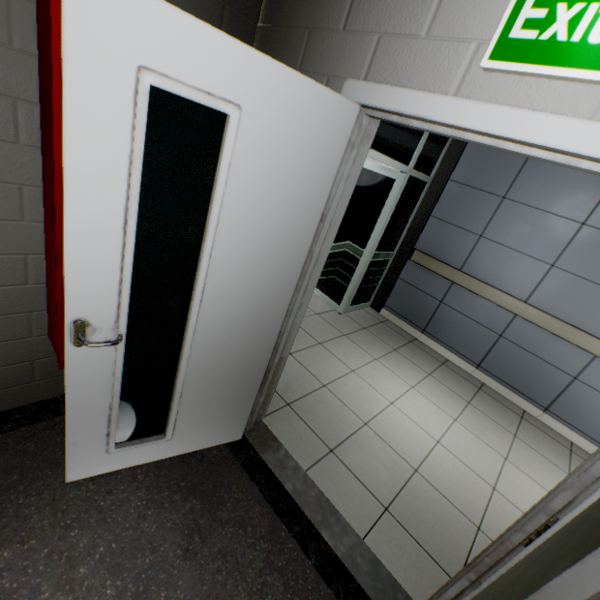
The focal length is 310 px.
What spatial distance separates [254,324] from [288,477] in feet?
3.68

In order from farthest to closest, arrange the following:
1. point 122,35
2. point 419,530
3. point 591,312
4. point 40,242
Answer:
1. point 591,312
2. point 419,530
3. point 40,242
4. point 122,35

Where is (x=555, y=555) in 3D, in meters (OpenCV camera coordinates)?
(0.68, 0.68, 0.83)

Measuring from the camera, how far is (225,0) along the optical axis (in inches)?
59.4

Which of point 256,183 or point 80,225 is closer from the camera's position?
point 80,225

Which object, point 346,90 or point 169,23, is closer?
point 169,23

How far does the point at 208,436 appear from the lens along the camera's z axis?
6.42ft

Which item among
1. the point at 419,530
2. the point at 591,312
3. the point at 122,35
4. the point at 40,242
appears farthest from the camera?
the point at 591,312

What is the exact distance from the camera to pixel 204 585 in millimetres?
1426

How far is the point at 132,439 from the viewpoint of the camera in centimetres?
168

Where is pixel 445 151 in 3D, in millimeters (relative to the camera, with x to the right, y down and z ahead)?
(1888, -1927, 4051)

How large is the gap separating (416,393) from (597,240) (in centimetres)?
243

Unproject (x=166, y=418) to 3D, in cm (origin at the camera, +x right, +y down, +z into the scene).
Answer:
(-75, 67, 173)

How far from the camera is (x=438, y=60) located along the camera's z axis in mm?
1109

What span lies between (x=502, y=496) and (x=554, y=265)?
2.51 m

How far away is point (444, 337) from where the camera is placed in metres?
4.35

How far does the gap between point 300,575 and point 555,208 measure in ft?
13.5

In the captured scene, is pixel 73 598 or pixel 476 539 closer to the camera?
pixel 73 598

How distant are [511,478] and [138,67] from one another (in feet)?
12.0

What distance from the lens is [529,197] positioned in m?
3.56

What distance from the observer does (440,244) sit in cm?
425

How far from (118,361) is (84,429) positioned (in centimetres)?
44

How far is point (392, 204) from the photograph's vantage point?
379cm
